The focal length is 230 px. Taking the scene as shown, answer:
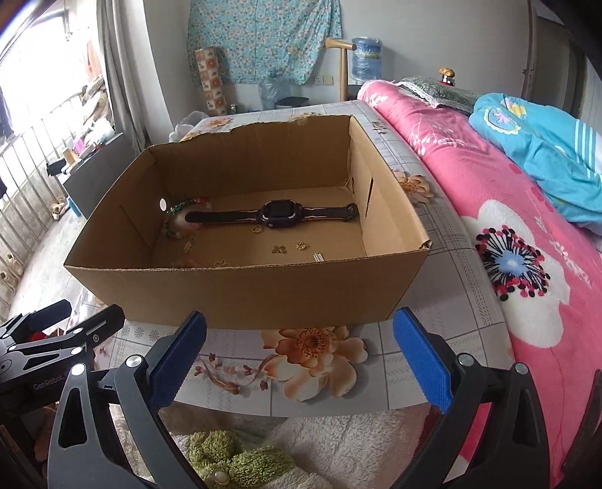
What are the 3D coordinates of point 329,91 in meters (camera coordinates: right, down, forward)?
(0.261, -1.382, 1.765)

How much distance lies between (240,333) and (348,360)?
0.10 m

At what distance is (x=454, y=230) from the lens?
0.25 meters

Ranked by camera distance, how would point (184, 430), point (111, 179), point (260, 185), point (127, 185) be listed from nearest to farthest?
point (184, 430) < point (127, 185) < point (260, 185) < point (111, 179)

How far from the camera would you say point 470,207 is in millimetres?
271

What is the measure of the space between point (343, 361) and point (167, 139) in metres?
2.03

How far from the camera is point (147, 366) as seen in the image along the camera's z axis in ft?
0.20

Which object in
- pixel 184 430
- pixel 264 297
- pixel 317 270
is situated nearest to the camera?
pixel 317 270

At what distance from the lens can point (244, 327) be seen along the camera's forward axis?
204 millimetres

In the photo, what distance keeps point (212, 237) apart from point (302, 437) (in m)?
0.27

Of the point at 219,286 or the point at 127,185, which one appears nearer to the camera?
the point at 219,286

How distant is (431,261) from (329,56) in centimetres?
208.3

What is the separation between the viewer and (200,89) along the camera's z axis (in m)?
1.64

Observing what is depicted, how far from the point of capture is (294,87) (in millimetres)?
1744

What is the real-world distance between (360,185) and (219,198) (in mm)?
211

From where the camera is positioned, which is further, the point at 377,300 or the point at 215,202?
the point at 215,202

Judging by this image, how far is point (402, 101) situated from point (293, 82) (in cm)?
154.8

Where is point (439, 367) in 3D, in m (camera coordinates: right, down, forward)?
(0.048, 0.042, 0.061)

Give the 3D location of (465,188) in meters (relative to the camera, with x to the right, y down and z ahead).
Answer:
(0.259, -0.089, 0.292)

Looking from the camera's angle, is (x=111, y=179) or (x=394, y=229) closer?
(x=394, y=229)

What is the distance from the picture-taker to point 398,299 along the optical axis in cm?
16.7

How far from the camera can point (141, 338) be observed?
0.657 ft

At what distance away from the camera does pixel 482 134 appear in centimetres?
43.8
